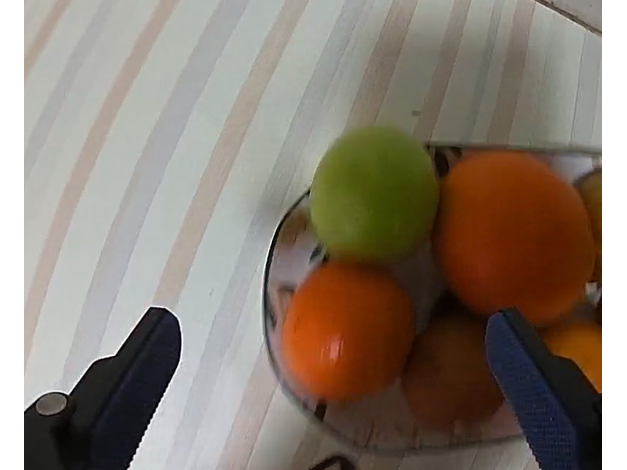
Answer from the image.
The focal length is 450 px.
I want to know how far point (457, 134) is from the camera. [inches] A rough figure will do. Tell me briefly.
Roughly 10in from the viewpoint.
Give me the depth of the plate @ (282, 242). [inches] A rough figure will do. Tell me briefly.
Approximately 8in.
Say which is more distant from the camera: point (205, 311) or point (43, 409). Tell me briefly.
Point (205, 311), by depth.
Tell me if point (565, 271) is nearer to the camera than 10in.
Yes
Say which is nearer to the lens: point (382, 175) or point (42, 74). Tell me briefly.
That would be point (382, 175).
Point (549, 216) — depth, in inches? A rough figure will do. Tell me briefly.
I'd say 6in.
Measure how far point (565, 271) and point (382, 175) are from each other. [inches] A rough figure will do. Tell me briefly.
Best guess: 3in.
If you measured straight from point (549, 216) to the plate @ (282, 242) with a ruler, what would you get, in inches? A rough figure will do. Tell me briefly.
The distance is about 5in.
